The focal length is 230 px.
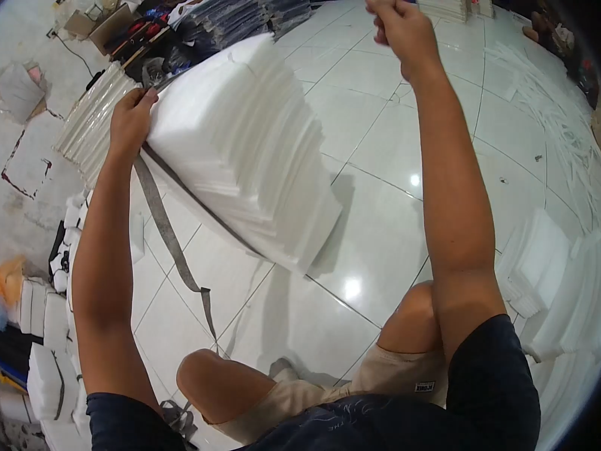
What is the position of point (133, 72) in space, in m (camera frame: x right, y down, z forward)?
(-1.385, -1.343, 1.255)

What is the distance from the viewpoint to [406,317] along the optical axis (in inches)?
10.82

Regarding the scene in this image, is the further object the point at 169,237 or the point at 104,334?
the point at 169,237

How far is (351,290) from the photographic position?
0.670 metres

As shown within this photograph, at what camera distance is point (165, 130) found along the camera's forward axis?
0.237 m

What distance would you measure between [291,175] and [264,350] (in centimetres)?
56.1

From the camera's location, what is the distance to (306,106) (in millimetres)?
433

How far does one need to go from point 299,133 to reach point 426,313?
364 millimetres

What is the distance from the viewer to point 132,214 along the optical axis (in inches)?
42.45

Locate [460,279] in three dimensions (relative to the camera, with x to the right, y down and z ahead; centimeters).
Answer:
(17.9, 5.8, 20.5)

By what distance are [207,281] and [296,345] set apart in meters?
0.415

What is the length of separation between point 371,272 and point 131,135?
0.679 meters

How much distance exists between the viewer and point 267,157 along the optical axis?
0.340 m

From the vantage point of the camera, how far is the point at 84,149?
905 millimetres

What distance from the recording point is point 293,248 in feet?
1.724

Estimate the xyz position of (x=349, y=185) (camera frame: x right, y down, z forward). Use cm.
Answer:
(16.7, -13.4, 76.7)

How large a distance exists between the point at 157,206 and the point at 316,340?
55.2 cm

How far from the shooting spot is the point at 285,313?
68.0cm

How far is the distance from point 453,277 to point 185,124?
351 mm
